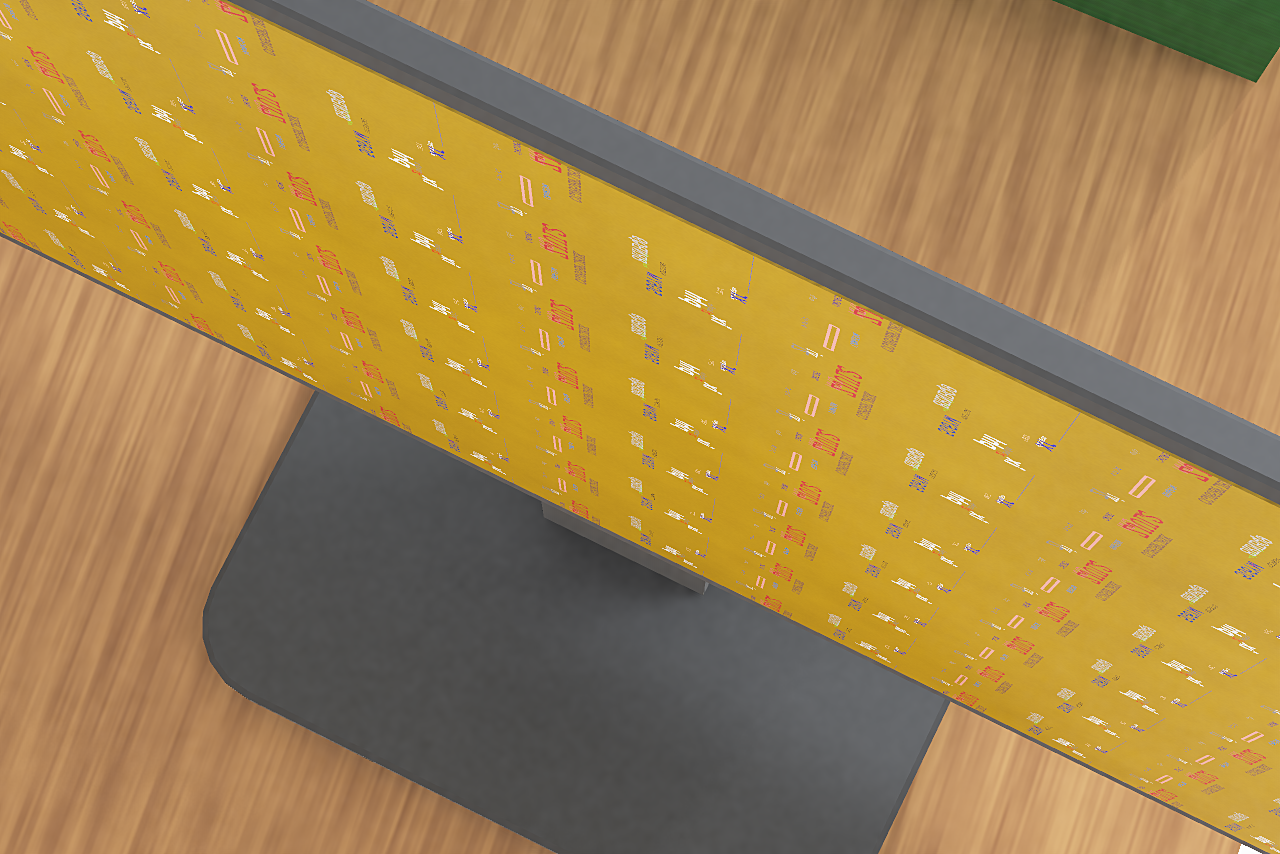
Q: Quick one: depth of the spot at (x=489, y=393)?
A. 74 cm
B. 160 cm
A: A
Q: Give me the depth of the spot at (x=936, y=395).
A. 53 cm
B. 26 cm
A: A
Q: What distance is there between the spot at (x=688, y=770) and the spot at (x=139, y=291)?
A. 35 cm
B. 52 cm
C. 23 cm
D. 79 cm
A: C
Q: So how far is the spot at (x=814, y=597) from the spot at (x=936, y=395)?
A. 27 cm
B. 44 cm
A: A
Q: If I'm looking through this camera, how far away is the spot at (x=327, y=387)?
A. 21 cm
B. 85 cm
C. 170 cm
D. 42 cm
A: B
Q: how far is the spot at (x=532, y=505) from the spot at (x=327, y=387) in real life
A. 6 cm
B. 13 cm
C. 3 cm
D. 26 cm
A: B
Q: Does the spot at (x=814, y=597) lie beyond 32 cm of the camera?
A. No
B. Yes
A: B
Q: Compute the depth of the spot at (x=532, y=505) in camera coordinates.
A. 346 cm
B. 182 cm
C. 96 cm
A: C
